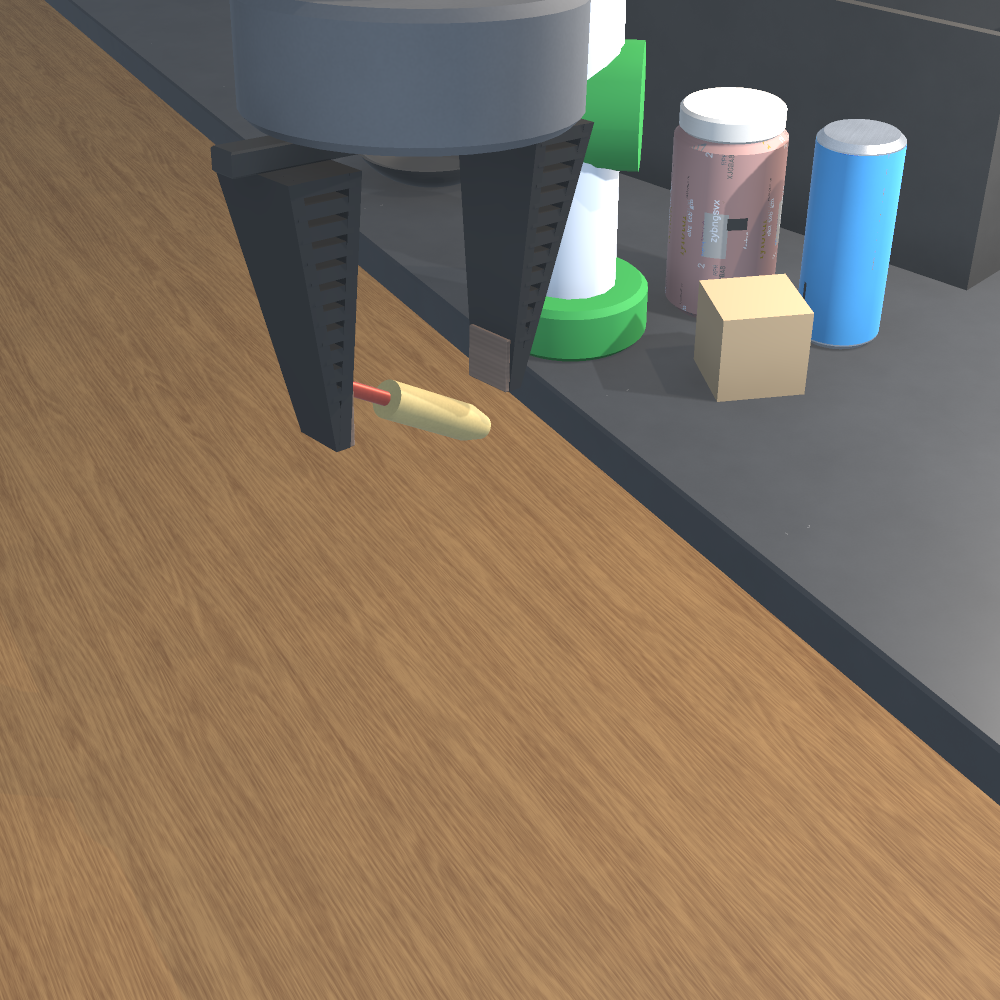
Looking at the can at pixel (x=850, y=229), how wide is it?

5.1 cm.

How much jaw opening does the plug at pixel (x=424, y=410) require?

1.0 cm.

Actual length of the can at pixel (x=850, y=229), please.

14.0 cm.

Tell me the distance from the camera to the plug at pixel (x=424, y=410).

38.2 cm.

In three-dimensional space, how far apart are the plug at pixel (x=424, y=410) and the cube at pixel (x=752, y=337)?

48.8 cm.

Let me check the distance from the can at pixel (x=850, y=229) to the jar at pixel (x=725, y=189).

8.1 cm.

